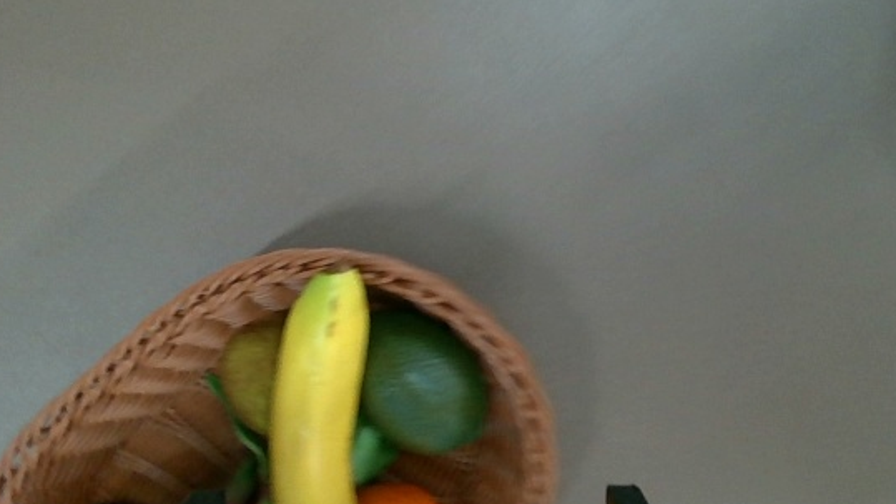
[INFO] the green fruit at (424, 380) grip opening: 0.065 m
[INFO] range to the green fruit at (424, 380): 0.327 m
